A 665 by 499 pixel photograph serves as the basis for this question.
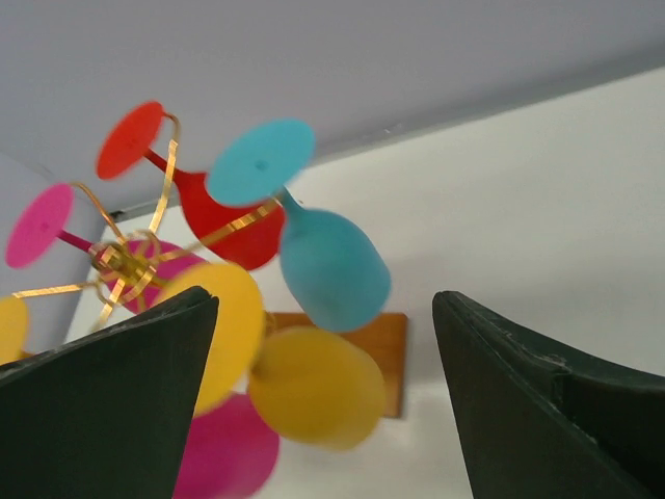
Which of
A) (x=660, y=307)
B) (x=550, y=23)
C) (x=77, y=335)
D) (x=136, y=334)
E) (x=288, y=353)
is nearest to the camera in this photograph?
(x=136, y=334)

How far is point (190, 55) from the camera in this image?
57.4cm

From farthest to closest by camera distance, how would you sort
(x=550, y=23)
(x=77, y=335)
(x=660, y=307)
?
1. (x=77, y=335)
2. (x=550, y=23)
3. (x=660, y=307)

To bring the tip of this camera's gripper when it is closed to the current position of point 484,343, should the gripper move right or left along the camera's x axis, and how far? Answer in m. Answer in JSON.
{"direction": "right", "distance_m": 0.042}

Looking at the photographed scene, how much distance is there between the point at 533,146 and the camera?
21.62 inches

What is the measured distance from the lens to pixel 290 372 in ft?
0.789

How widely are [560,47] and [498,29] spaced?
3.58 inches

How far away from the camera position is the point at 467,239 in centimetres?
52.8

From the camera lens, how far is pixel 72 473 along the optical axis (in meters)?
0.070

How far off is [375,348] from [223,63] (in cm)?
44.8

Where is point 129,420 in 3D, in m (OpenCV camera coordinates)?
(-0.043, 0.037, 0.086)

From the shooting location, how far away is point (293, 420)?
0.250 metres

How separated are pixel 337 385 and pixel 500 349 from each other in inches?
6.92

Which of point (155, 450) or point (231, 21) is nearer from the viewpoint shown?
point (155, 450)

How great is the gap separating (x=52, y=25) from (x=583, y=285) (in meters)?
0.738

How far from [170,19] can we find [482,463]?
600 mm

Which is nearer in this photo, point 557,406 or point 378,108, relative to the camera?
point 557,406

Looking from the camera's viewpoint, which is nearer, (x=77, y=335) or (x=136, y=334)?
(x=136, y=334)

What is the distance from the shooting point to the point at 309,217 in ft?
0.991

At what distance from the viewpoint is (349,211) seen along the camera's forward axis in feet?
2.091

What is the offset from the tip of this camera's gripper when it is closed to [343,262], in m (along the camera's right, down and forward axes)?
(0.013, -0.006, 0.161)

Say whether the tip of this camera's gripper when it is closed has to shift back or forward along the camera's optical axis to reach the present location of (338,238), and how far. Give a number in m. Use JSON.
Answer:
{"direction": "forward", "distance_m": 0.159}

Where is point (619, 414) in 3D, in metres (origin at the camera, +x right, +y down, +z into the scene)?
(0.041, 0.024, 0.057)

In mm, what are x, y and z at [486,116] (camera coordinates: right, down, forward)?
(237, -195, 613)

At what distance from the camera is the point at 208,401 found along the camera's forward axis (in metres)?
0.173

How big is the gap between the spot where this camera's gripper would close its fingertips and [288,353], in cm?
10.8

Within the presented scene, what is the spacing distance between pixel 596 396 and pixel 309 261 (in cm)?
25.0
